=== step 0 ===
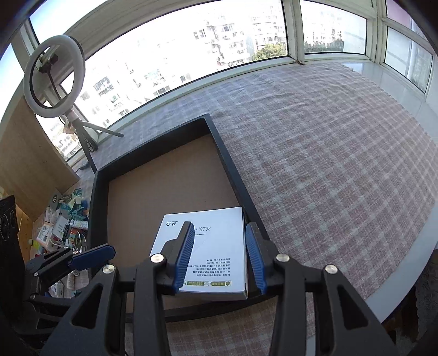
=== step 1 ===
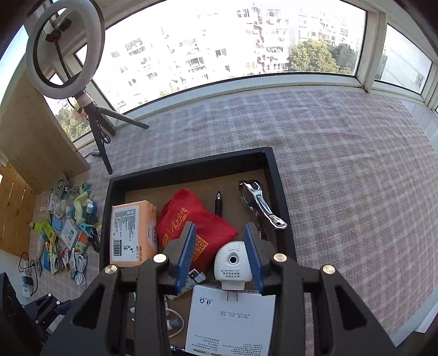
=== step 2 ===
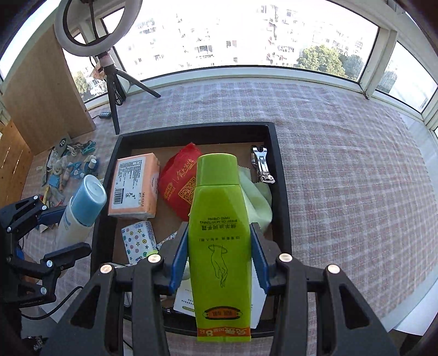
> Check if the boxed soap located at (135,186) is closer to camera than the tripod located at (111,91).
yes
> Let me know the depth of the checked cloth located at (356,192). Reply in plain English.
In this image, the depth of the checked cloth located at (356,192) is roughly 0.268 meters.
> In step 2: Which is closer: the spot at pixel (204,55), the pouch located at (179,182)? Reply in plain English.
Between the pouch located at (179,182) and the spot at pixel (204,55), the nearer to the camera turns out to be the pouch located at (179,182).
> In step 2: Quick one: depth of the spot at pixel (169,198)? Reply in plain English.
The estimated depth of the spot at pixel (169,198) from the camera is 0.262 meters.
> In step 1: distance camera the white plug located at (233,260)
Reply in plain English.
The z-distance from the camera to the white plug located at (233,260) is 0.198 meters.
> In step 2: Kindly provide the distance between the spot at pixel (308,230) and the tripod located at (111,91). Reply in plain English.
The distance from the spot at pixel (308,230) to the tripod located at (111,91) is 0.529 meters.
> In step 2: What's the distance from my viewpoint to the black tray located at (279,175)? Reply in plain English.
The camera is separated from the black tray located at (279,175) by 0.246 meters.
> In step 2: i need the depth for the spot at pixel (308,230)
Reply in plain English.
The range from the camera to the spot at pixel (308,230) is 0.253 meters.
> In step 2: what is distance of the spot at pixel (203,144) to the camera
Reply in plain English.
The scene depth at the spot at pixel (203,144) is 0.338 meters.
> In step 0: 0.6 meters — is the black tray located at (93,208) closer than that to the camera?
yes
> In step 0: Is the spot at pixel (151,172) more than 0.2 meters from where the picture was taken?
yes
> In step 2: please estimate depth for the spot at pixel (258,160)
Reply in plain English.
Measured from the camera, the spot at pixel (258,160) is 0.273 meters away.
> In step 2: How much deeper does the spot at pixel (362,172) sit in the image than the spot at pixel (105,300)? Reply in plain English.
Along the optical axis, the spot at pixel (362,172) lies beyond the spot at pixel (105,300) by 0.240 meters.
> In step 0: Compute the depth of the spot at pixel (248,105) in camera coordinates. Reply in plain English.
Relative to the camera, the spot at pixel (248,105) sits at a depth of 0.409 meters.
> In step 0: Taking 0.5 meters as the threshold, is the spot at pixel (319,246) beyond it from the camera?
no
